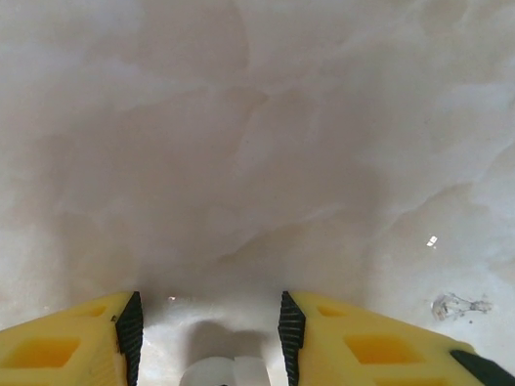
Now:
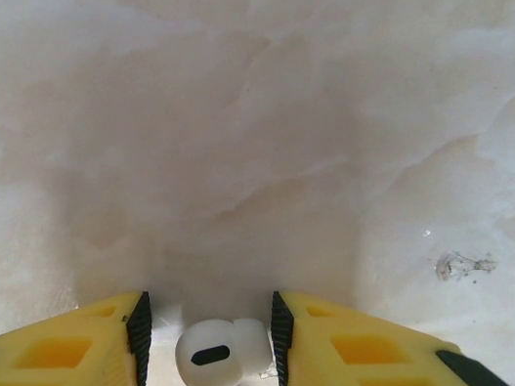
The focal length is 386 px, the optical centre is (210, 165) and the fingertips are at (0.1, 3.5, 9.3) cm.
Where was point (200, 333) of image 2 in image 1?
[202, 370]
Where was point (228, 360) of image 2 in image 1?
out of view
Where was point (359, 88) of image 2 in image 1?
[355, 140]
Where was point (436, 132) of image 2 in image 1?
[431, 180]
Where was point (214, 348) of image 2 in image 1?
out of view
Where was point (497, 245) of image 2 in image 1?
[493, 287]
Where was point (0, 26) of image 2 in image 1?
[11, 84]
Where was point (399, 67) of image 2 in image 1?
[394, 120]
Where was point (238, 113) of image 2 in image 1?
[238, 164]
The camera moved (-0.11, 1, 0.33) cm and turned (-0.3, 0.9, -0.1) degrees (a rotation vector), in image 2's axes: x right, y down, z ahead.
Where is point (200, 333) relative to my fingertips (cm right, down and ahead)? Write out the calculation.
Same point in image 1: (202, 370)
Lens distortion: small
Corrected for the turn = (202, 370) rotated by (0.3, -0.9, 0.1) degrees = (196, 367)
Disparity in y = 367 - 333 = 34 px
Pixels from centre = 367 - 165 = 202 px
Depth = (focal length × move down - pixels from centre × move ahead) / disparity = (386 × 1 - 202 × 0.33) / 34 = (386 - 66.66) / 34 = 319.34 / 34 = 9.4 cm
Right of the camera = (x - centre x) × depth / focal length = (200 - 210) × 9.4 / 386 = -0.2 cm
Down from the camera = (y - centre y) × depth / focal length = (333 - 165) × 9.4 / 386 = 4.1 cm
Offset = (right, down, depth) - fingertips = (-0.2, 4.1, 9.4) - (0.1, 3.5, 9.3) = (-0.3, 0.6, 0.1) cm
Between the fingers? yes
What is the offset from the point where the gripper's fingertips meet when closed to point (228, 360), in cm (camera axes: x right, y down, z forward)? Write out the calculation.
Same point in image 1: out of view, so can't triangulate
Depth ≈ 8.4 cm
Right of the camera = (x - centre x) × depth / focal length = (228 - 210) × 8.4 / 386 = 0.4 cm
Down from the camera = (y - centre y) × depth / focal length = (360 - 165) × 8.4 / 386 = 4.2 cm
Offset = (right, down, depth) - fingertips = (0.4, 4.2, 8.4) - (0.1, 3.5, 9.3) = (0.3, 0.7, -0.9) cm
Between the fingers? yes
